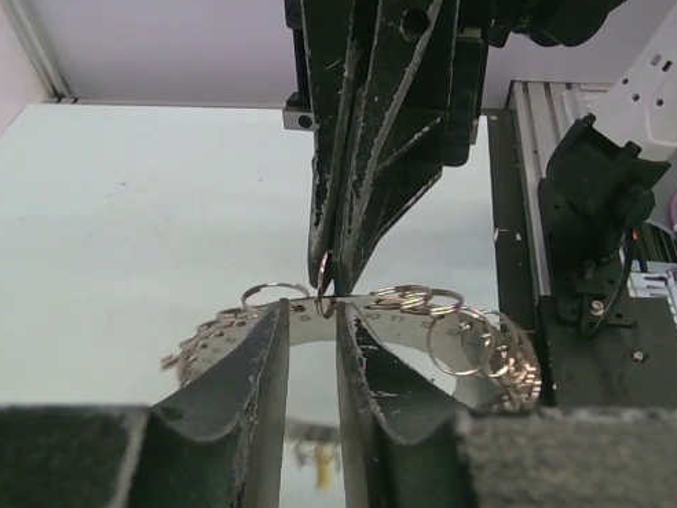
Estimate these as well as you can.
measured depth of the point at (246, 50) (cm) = 79.3
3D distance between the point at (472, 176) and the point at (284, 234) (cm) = 24.5
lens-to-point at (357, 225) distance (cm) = 16.5
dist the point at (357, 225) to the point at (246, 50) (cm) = 70.8
